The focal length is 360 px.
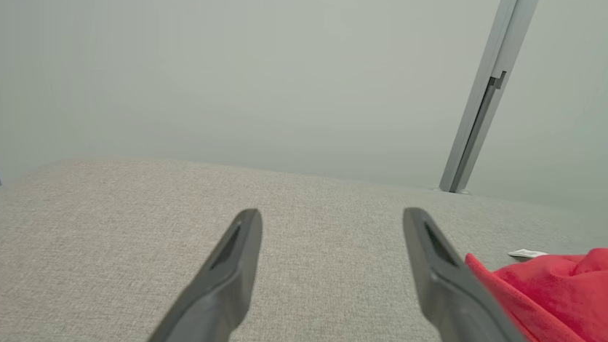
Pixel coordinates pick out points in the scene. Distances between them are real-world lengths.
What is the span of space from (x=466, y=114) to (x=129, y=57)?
62.7 cm

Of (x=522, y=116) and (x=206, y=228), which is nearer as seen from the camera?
(x=206, y=228)

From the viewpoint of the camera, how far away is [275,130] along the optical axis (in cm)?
70.0

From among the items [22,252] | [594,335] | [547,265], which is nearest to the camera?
[594,335]

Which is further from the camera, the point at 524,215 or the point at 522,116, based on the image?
the point at 522,116

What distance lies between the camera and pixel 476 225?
0.373m

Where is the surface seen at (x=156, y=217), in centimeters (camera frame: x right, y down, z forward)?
(-13.1, 4.3, 33.2)

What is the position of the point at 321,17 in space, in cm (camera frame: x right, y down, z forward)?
(3.0, -26.0, 60.8)

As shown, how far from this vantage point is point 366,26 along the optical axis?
612mm

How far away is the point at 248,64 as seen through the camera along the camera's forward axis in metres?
0.646

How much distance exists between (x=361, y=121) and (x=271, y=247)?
1.442 feet

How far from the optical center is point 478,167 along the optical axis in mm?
731

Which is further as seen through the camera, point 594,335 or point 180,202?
point 180,202

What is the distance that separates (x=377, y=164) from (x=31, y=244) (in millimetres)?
569

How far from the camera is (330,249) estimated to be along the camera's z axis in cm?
30.3

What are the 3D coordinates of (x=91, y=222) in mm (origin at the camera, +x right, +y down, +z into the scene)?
(-180, 44, 321)

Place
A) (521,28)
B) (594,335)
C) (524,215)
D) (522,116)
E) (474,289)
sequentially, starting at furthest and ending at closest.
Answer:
(522,116) > (521,28) > (524,215) > (594,335) > (474,289)

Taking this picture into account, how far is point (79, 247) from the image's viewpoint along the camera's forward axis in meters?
0.289

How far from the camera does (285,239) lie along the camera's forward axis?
31.2 cm

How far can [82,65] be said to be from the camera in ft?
2.140

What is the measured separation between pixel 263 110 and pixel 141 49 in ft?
0.753

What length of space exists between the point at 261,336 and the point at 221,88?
1.721 ft

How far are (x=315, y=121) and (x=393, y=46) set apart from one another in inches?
7.76
